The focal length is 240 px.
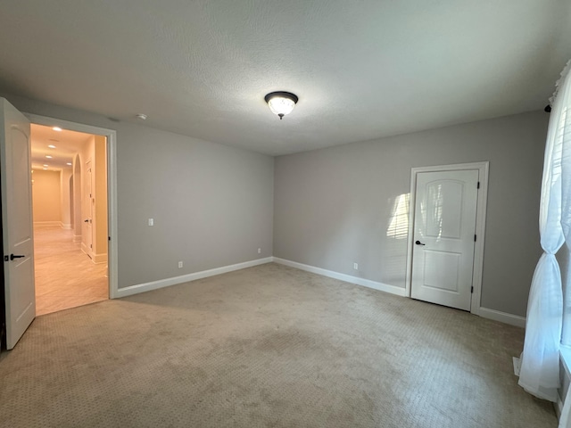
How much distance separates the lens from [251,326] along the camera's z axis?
292 cm

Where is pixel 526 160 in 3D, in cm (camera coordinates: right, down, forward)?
(299, -67, 298)

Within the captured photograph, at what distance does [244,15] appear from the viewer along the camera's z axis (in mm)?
1527

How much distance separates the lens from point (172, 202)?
4.25m

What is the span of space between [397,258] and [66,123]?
5196mm

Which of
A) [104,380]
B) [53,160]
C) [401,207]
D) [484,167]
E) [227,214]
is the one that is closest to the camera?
[104,380]

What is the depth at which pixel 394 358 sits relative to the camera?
239 cm

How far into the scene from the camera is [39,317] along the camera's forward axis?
9.76 feet

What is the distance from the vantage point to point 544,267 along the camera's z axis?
198 centimetres

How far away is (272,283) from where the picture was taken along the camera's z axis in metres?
4.46

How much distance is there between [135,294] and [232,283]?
1.52 metres

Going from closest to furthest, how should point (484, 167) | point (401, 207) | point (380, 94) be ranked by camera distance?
1. point (380, 94)
2. point (484, 167)
3. point (401, 207)

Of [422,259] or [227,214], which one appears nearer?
[422,259]

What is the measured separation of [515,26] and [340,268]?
401cm

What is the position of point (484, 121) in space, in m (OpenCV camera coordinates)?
(2.68, -1.25, 3.26)

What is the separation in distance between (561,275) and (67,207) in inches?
577

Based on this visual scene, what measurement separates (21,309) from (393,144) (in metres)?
5.36

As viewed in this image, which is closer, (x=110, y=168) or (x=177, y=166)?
(x=110, y=168)

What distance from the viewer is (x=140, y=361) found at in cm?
222

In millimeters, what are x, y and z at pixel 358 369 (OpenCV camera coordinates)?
(665, 1423, 2203)

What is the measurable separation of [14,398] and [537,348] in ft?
13.1

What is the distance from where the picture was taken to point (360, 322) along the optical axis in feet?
10.2

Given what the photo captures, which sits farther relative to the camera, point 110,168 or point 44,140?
point 44,140
